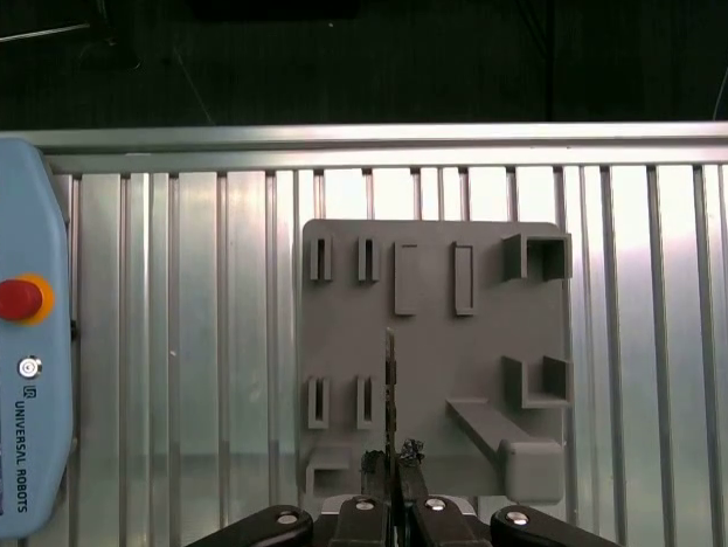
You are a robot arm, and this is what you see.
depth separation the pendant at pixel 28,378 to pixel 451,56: 86.2 cm
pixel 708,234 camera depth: 38.2 cm
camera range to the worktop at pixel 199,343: 36.6 cm
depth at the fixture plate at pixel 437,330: 36.4 cm
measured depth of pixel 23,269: 32.9 cm
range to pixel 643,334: 37.5 cm
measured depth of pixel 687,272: 37.9 cm
